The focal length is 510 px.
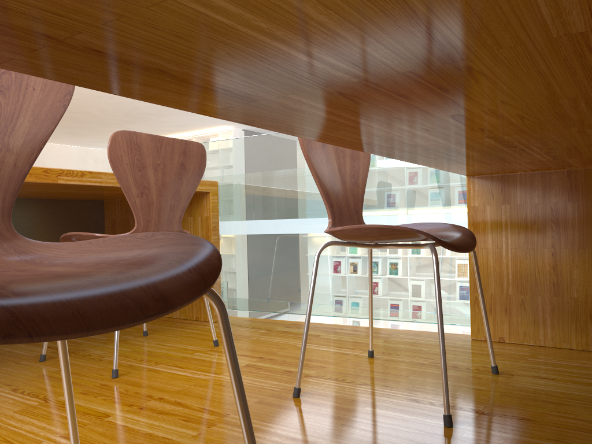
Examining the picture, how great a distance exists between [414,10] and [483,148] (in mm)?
785

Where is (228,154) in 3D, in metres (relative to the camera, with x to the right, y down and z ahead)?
(-0.30, -0.30, 2.30)

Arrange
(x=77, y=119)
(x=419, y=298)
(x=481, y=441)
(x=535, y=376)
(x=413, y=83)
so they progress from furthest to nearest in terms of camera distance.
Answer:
(x=77, y=119)
(x=419, y=298)
(x=535, y=376)
(x=481, y=441)
(x=413, y=83)

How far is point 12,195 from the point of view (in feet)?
2.08

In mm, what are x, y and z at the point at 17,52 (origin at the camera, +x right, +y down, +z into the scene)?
(-231, -141, 426)

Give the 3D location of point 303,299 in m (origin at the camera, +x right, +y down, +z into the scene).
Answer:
(0.03, 0.32, 2.12)

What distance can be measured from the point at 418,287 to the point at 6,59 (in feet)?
5.42

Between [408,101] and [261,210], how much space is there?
5.28 ft

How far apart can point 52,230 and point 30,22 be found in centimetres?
220

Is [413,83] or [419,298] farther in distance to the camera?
[419,298]

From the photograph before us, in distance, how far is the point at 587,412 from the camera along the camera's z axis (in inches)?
42.0

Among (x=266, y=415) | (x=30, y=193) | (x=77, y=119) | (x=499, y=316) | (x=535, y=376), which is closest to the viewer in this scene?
(x=266, y=415)

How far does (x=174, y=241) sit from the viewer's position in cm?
59

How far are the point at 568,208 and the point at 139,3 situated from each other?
156 cm

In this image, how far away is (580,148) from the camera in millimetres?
1126

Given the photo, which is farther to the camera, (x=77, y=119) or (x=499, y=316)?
(x=77, y=119)

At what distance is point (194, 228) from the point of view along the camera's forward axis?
2.24 m

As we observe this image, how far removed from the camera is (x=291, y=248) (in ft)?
7.04

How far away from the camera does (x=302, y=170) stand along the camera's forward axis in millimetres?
2118

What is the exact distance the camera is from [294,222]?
2.14 m

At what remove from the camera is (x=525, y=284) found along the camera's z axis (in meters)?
1.65

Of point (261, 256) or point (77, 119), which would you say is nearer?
point (261, 256)

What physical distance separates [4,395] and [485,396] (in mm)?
1171
